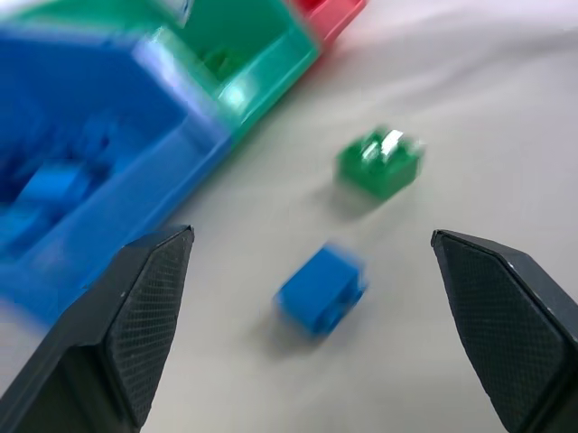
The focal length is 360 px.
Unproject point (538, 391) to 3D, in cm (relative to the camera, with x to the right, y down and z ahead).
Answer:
(4.4, 3.1, 6.2)

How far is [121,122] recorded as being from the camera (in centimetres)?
21.2

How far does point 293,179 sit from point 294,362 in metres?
0.109

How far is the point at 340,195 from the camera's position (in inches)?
7.75

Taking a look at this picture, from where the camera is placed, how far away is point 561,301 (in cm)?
6.3

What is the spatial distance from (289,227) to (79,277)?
0.316 feet

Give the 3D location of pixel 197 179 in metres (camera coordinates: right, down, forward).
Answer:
(-0.045, -0.019, 0.176)

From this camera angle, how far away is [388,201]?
0.189 m

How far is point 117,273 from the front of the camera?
0.068 meters

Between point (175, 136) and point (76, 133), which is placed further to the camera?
point (76, 133)

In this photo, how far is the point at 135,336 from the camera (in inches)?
2.54

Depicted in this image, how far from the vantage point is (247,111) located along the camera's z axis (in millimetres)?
208

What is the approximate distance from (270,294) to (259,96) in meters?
0.124

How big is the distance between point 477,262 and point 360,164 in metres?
0.110

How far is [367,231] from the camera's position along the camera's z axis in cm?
17.6

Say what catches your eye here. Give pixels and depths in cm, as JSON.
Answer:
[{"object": "blue block", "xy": [321, 290], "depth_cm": 13.8}]

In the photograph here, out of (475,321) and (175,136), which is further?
(175,136)

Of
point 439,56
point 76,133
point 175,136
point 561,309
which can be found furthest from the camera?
point 439,56
